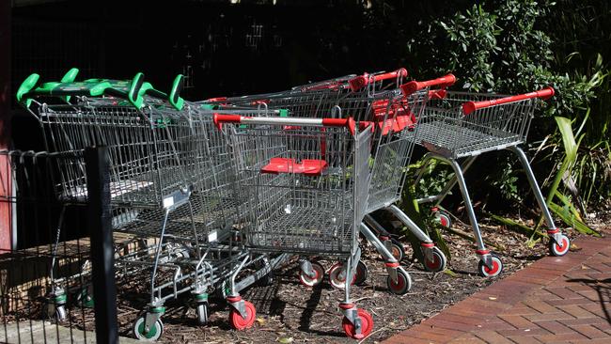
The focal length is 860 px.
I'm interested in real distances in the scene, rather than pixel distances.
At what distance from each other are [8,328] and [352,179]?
7.26 feet

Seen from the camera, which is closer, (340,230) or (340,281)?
(340,230)

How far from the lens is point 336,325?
204 inches

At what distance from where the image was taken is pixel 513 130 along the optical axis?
269 inches

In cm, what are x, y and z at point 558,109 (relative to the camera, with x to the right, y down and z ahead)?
(224, -55, 758)

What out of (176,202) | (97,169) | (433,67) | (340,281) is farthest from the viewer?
(433,67)

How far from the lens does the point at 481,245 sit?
6.19 meters

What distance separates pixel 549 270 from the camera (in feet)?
20.9

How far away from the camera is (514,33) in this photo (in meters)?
7.54

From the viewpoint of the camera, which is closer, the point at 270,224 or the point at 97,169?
the point at 97,169

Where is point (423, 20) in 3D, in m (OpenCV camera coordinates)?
(1.02, -1.31, 7.39)

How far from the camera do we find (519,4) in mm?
7496

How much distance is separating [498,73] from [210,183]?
337 cm

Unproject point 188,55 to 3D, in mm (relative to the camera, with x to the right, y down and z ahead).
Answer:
(-1193, -1184, 8727)

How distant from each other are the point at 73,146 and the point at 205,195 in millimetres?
868

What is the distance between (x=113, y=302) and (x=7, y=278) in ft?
6.05

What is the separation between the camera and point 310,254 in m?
4.89

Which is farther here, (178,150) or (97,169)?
(178,150)

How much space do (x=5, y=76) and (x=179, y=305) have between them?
199cm

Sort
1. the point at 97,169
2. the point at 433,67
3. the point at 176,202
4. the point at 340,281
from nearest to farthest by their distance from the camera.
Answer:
1. the point at 97,169
2. the point at 176,202
3. the point at 340,281
4. the point at 433,67

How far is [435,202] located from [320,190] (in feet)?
8.33

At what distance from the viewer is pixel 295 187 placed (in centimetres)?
485

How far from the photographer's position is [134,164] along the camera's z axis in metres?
5.38
